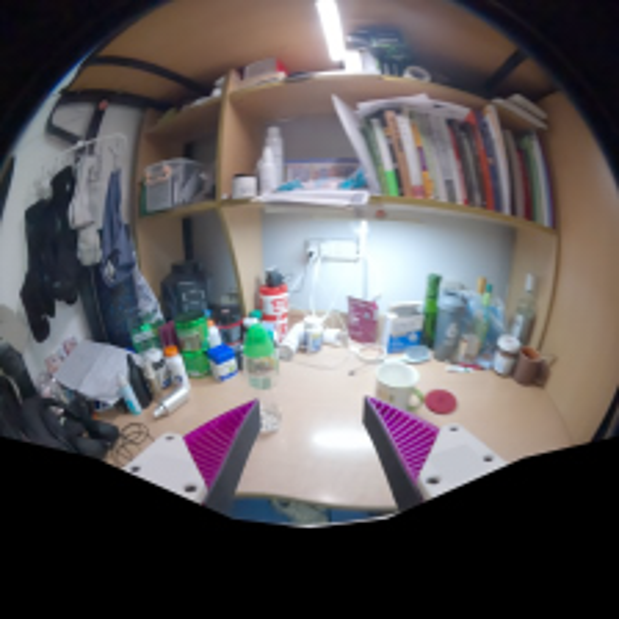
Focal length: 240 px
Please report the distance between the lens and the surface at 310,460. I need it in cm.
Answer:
About 38.1 centimeters from the camera.
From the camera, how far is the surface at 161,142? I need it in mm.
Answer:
Roughly 624 millimeters from the viewpoint.
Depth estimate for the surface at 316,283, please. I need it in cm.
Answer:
I'd say 96.5 centimeters.
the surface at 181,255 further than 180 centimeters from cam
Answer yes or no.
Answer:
no
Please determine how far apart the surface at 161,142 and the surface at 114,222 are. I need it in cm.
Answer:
approx 44.5 centimeters
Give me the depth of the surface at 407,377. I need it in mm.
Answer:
I'd say 495 millimeters.
